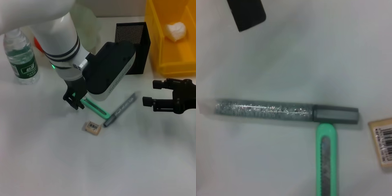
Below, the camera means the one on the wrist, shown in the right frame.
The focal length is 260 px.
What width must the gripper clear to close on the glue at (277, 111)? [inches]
Approximately 0.6in
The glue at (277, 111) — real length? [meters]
Approximately 0.135m
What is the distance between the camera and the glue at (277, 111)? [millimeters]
Approximately 204mm
